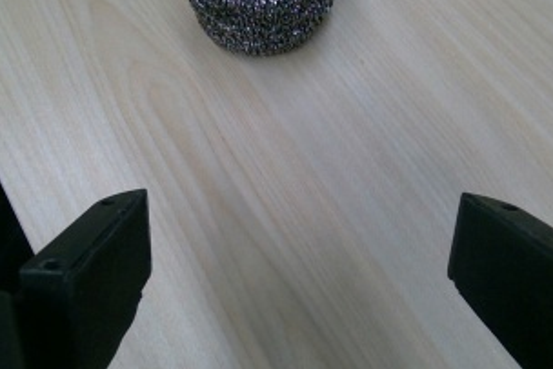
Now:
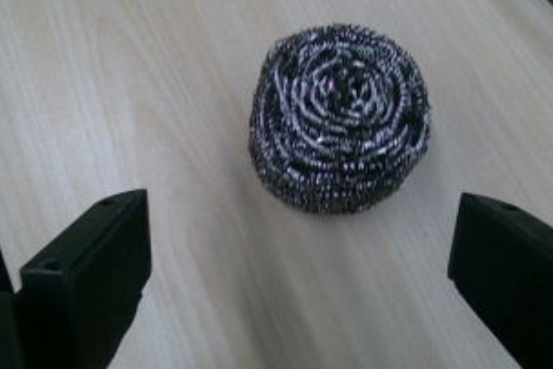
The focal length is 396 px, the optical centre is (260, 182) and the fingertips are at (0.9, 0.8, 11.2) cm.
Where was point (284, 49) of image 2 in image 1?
out of view
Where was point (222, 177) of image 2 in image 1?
[174, 44]
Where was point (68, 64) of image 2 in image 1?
out of view
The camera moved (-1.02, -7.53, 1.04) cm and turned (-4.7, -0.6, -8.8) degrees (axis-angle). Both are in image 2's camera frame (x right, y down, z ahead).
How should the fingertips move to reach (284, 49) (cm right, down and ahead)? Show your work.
Match in image 1: out of view, so can't triangulate
Depth by eye ≈ 12.0 cm
Right of the camera = (x - centre x) × depth / focal length = (284 - 260) × 12.0 / 396 = 0.7 cm
Down from the camera = (y - centre y) × depth / focal length = (49 - 182) × 12.0 / 396 = -4.0 cm
Offset = (right, down, depth) - fingertips = (0.7, -4.0, 12.0) - (0.9, 0.8, 11.2) = (-0.2, -4.8, 0.8) cm
Between the fingers? no
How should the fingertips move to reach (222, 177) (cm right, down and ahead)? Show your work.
Match in image 1: (174, 44)
Lens distortion: small
Corrected for the turn = (174, 44) rotated by (4.7, 0.6, 8.8) degrees = (201, -5)
Parallax in y = -5 - 177 = -182 px
Pixels from centre = -5 - 182 = -187 px
Depth = (focal length × move down - pixels from centre × move ahead) / parallax = (396 × (-7.53) - (-187) × 1.04) / (-182) = (-2981.88 - (-194.48)) / (-182) = -2787.4 / (-182) = 15.3 cm
Right of the camera = (x - centre x) × depth / focal length = (222 - 260) × 15.3 / 396 = -1.5 cm
Down from the camera = (y - centre y) × depth / focal length = (177 - 182) × 15.3 / 396 = -0.2 cm
Offset = (right, down, depth) - fingertips = (-1.5, -0.2, 15.3) - (0.9, 0.8, 11.2) = (-2.4, -1.0, 4.1) cm
Between the fingers? no
